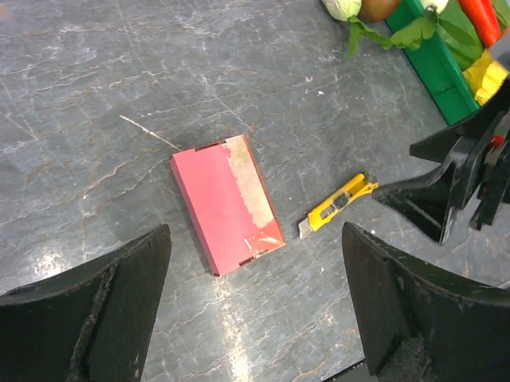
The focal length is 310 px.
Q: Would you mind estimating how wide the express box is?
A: Measured across, the express box comes to 8.3 cm.
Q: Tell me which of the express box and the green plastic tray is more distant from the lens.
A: As for the express box and the green plastic tray, the farther away is the green plastic tray.
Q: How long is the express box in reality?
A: In real life, the express box is about 12.3 cm long.
